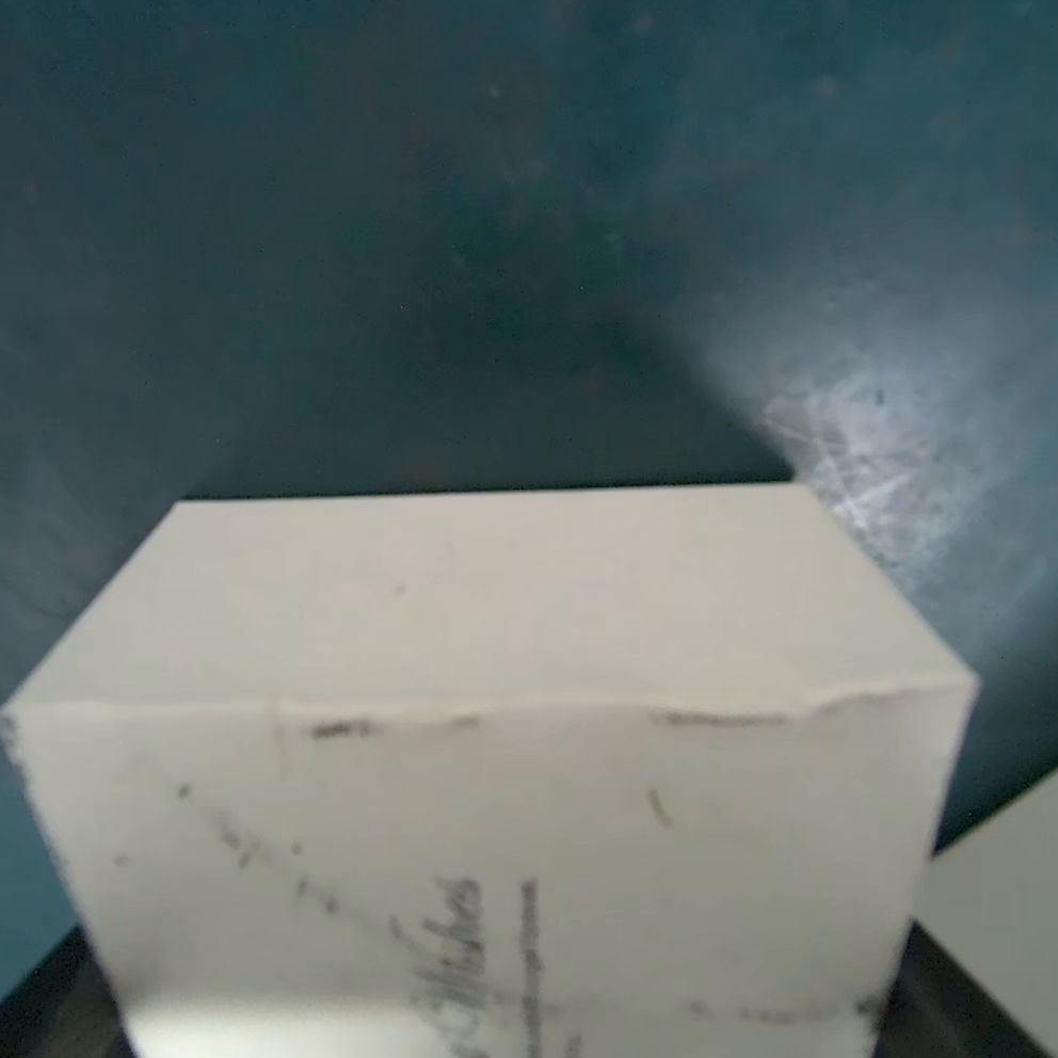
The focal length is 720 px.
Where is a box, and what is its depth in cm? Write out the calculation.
Position in the image: (485, 781)
Opposite edges: (37, 816), (938, 816)
Span in pixels = 938 − 37 = 901 px
Real span ≈ 7.7 cm
Depth = focal length × real span / span in pixels = 720 × 7.7 / 901 = 6.2 cm
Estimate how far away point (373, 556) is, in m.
0.075
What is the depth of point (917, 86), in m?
0.068
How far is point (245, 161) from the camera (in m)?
0.072
